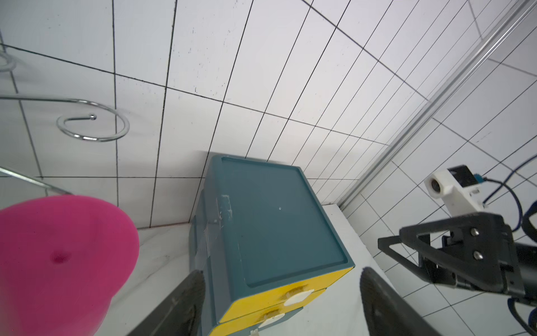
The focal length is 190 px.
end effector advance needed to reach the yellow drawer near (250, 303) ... 6 cm.
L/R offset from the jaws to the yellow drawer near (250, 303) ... 3 cm left.
